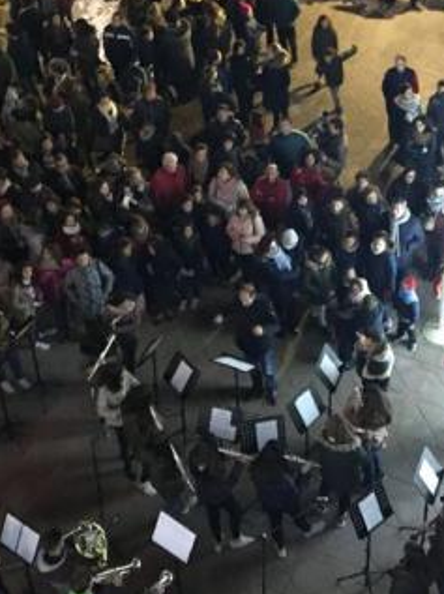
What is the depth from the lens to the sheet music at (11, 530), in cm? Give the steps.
Edges: (14, 515), (6, 548)
Actual size parallel to the image plane ≈ 27.4 cm
Apparent size = sqrt((14 - 6)^2 + (548 - 515)^2) = 34 px
Focal length ≈ 1050 px
Distance from the camera = focal length * actual size / apparent size = 1050 * 27.4 / 34 = 846.2 cm
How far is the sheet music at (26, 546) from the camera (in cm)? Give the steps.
Edges: (32, 528), (23, 561)
Actual size parallel to the image plane ≈ 26.8 cm
Apparent size = sqrt((32 - 23)^2 + (561 - 528)^2) = 34 px
Distance from the camera = focal length * actual size / apparent size = 1050 * 26.8 / 34 = 827.6 cm
